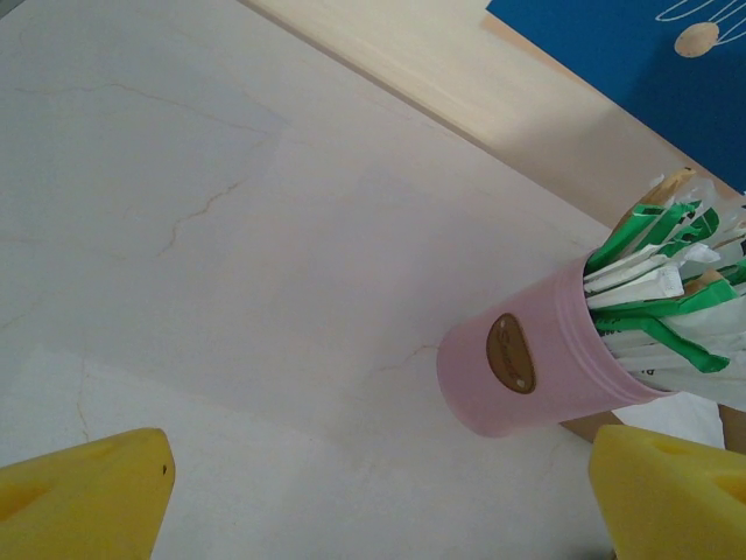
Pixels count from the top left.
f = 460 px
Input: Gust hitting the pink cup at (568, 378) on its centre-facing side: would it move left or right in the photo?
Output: right
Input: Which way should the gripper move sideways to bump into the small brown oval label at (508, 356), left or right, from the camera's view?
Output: right
